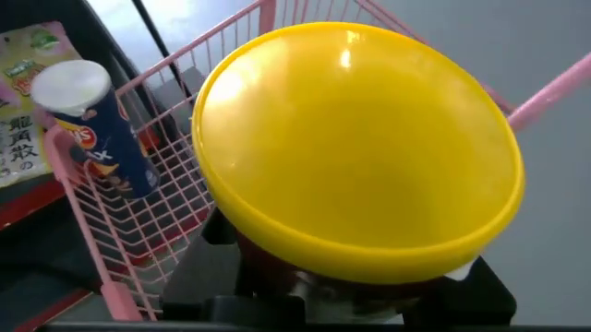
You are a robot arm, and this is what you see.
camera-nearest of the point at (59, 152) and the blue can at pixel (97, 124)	the blue can at pixel (97, 124)
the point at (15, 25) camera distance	19.8 in
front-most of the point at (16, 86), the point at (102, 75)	the point at (102, 75)
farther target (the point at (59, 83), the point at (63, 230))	the point at (63, 230)
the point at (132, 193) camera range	17.3 in
